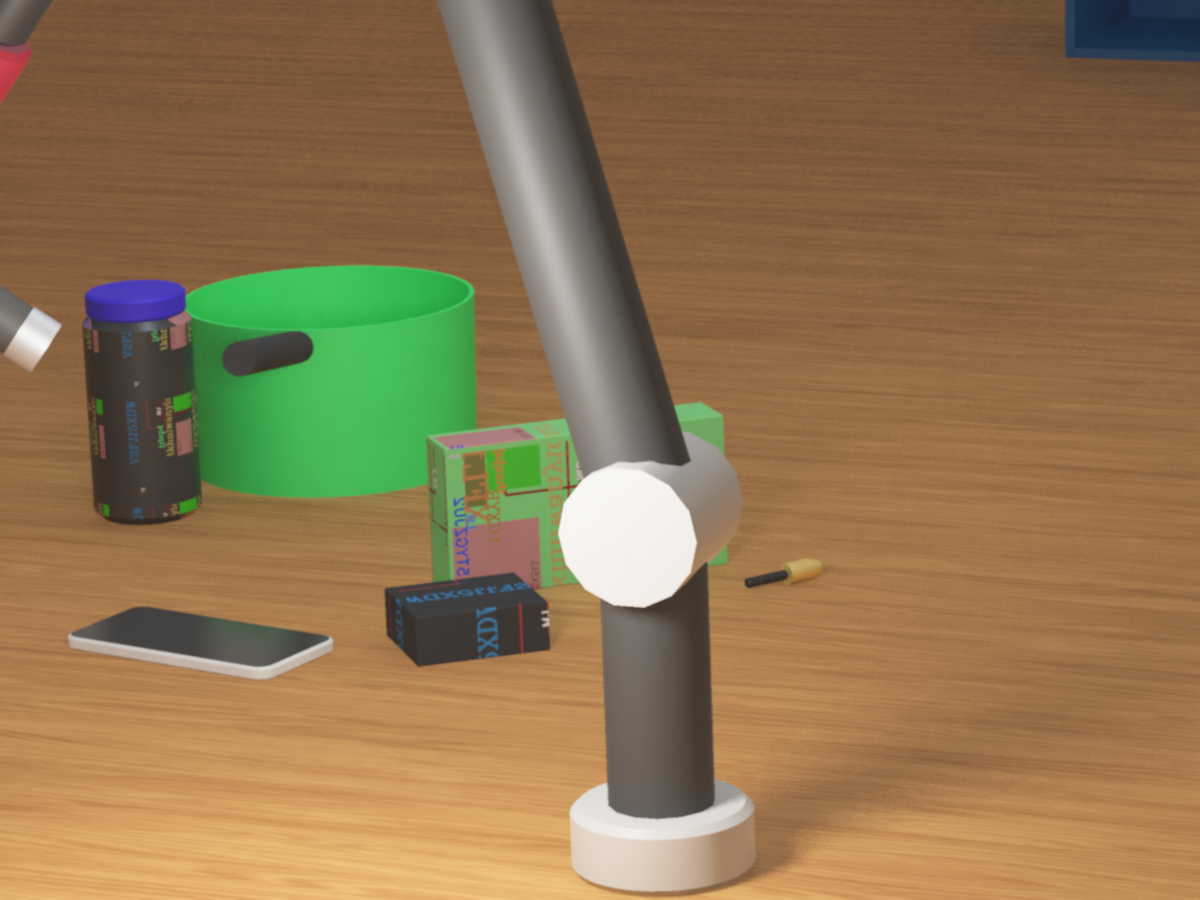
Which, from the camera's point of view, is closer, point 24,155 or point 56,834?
point 56,834

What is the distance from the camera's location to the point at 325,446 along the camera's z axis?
3037 mm

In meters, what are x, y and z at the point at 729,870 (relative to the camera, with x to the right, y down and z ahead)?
(0.065, 0.210, 2.285)

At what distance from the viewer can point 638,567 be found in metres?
2.241

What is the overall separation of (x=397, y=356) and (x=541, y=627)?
39.9 centimetres

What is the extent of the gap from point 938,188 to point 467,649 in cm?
140.4

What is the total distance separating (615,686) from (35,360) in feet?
1.175

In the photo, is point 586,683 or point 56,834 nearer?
point 56,834

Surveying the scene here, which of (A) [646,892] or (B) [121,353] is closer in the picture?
(A) [646,892]

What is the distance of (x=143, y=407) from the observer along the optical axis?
2.970 m

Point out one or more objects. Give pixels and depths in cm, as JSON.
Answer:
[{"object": "pot", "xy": [330, 379], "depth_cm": 302.5}, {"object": "box", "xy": [467, 619], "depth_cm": 267.0}]

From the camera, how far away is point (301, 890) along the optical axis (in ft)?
7.562

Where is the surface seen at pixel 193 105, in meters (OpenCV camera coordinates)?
(-0.401, -0.340, 4.520)

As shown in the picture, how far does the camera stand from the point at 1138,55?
15.021 ft

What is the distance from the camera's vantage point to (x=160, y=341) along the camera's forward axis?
2963 millimetres

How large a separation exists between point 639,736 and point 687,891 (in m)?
0.081

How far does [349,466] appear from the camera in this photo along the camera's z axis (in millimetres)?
3043

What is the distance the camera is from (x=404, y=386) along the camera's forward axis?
3.043 m
